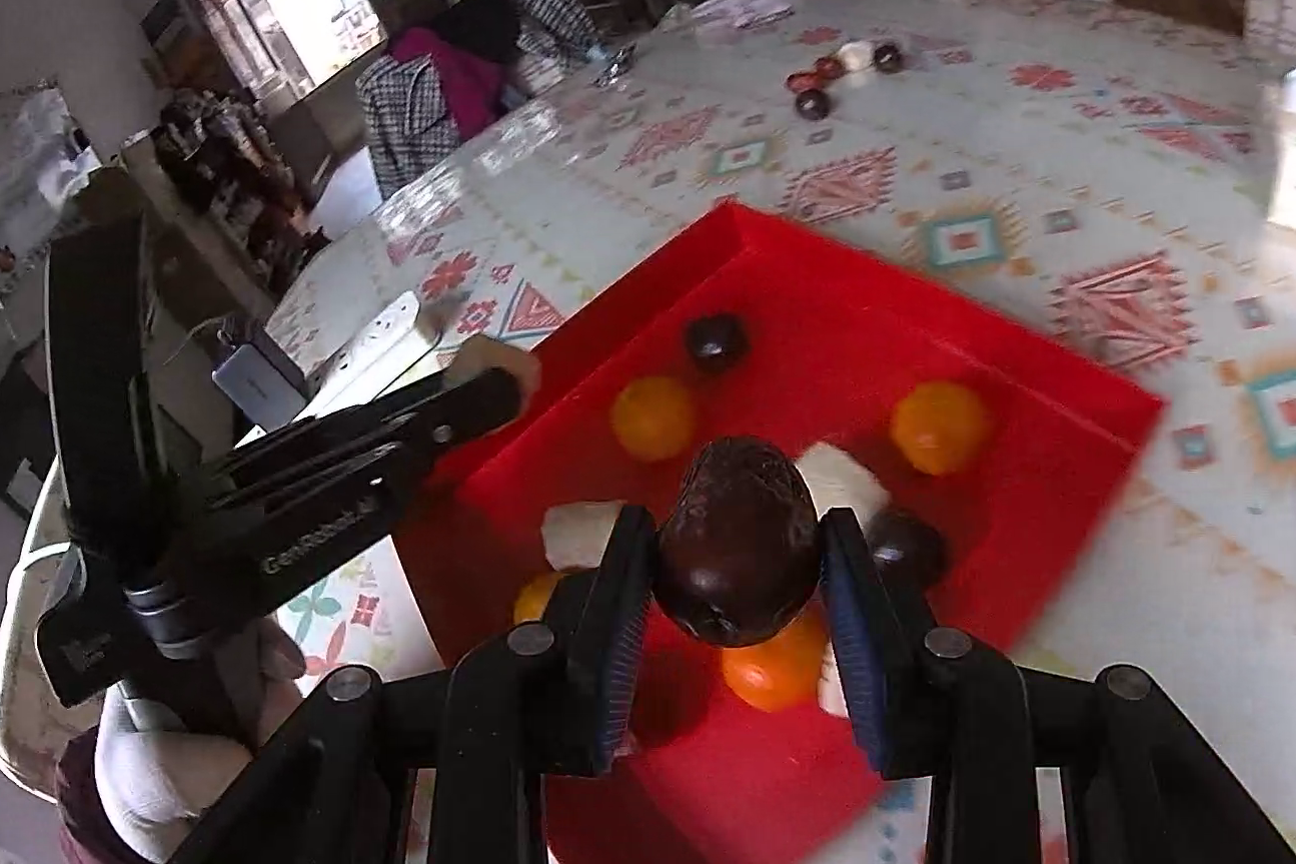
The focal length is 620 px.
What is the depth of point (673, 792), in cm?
16.4
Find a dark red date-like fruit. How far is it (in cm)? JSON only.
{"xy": [737, 539], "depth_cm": 10.8}
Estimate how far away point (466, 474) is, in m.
0.28
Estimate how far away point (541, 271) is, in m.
0.40
